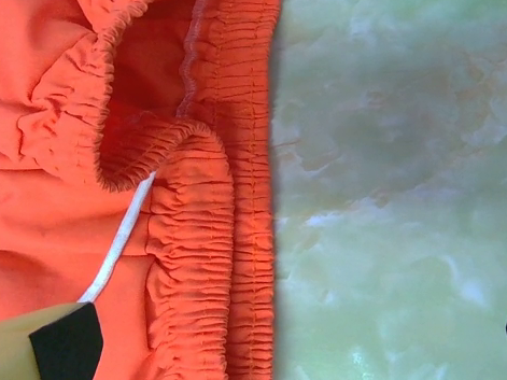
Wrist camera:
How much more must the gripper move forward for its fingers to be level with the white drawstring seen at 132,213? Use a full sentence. Projected onto the approach axis, the distance from the fingertips to the white drawstring seen at 132,213 comes to 9 cm.
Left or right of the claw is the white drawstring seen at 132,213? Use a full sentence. The white drawstring seen at 132,213 is positioned to the gripper's left.
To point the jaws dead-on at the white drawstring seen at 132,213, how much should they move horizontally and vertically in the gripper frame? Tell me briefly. Move 8 cm to the left and 3 cm down.
